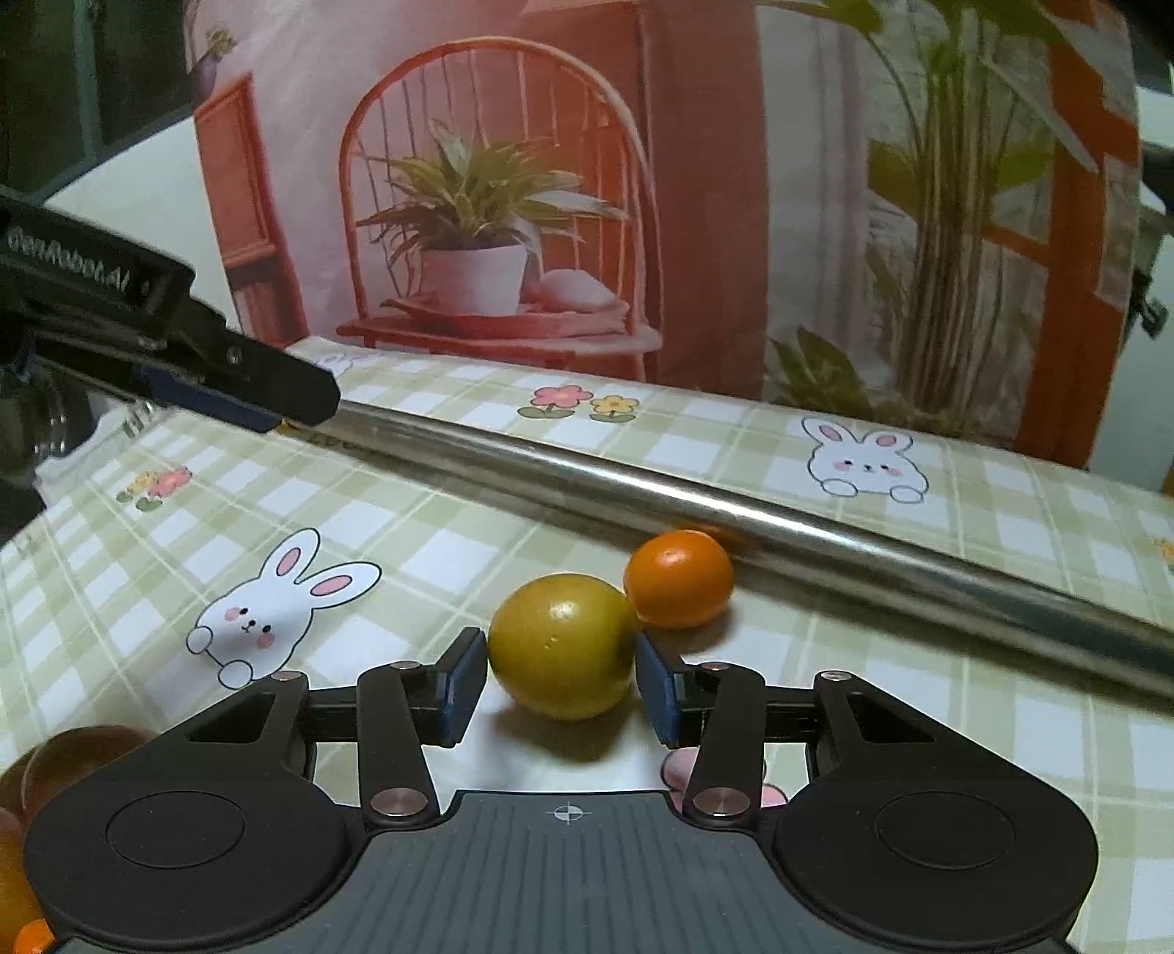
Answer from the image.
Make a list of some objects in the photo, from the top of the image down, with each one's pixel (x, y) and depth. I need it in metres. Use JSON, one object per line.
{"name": "metal pipe", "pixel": [844, 561], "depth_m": 0.180}
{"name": "small orange fruit", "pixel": [679, 579], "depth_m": 0.181}

